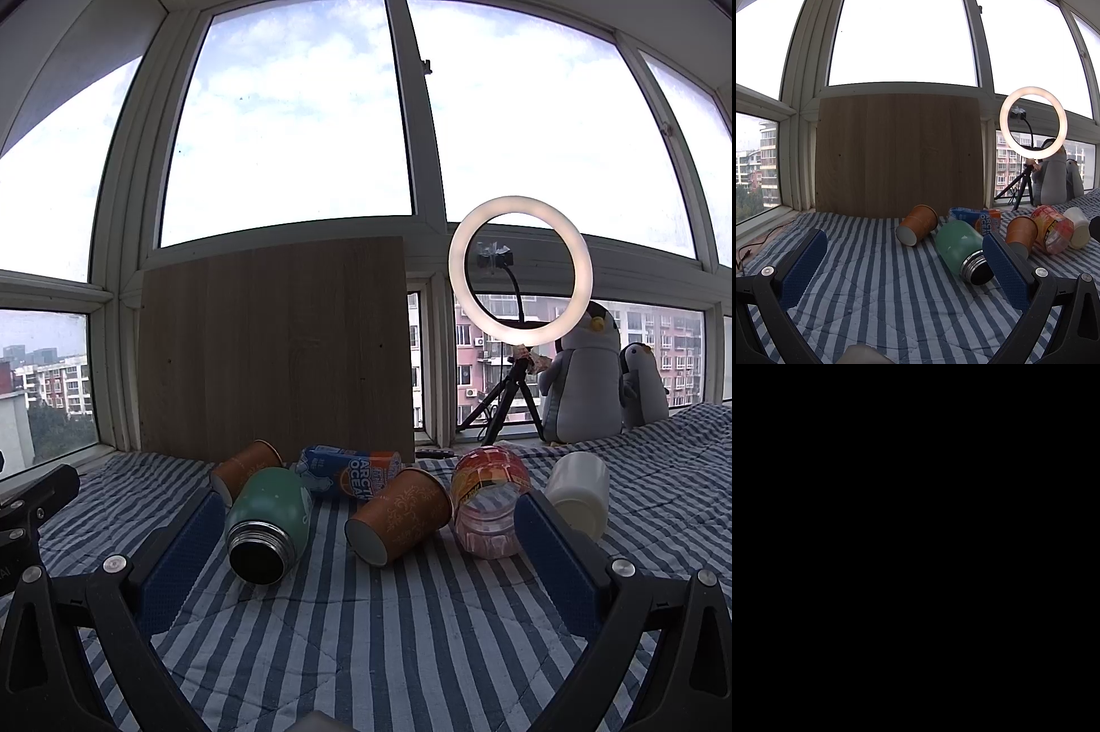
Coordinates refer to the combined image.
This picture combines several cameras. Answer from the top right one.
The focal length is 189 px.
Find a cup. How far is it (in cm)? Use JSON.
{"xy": [918, 225], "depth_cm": 38.3}
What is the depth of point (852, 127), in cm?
58.0
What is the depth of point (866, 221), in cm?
50.3
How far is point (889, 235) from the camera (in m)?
0.433
